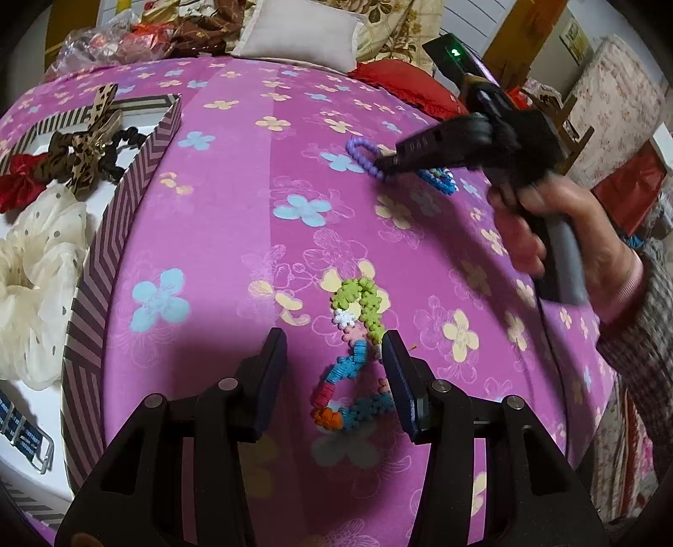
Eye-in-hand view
distant one of point column 447, row 406, point column 131, row 194: point column 131, row 194
nearer the camera, point column 518, row 329 or point column 405, row 157: point column 405, row 157
less depth (point column 161, row 141 vs point column 476, row 450): point column 476, row 450
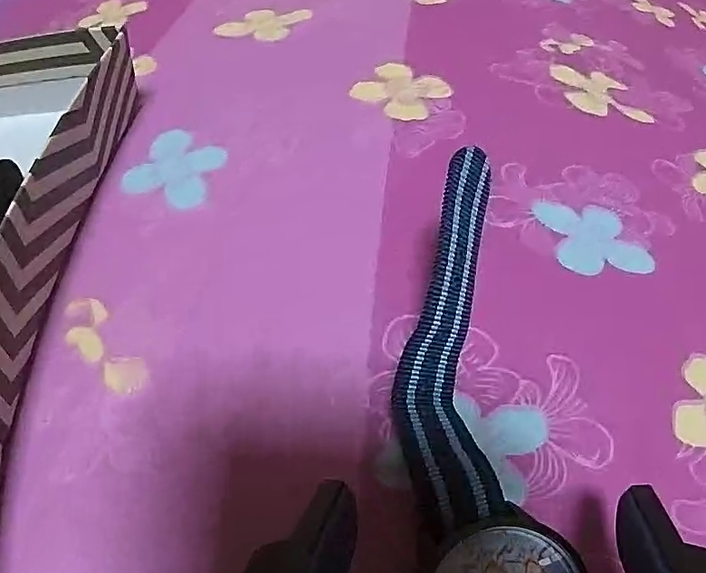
distant one of point column 22, row 212, point column 624, row 79: point column 624, row 79
nearer the camera, point column 483, row 281 or point column 78, row 394: point column 78, row 394
less depth (point column 494, row 317 vs point column 215, row 181): point column 494, row 317
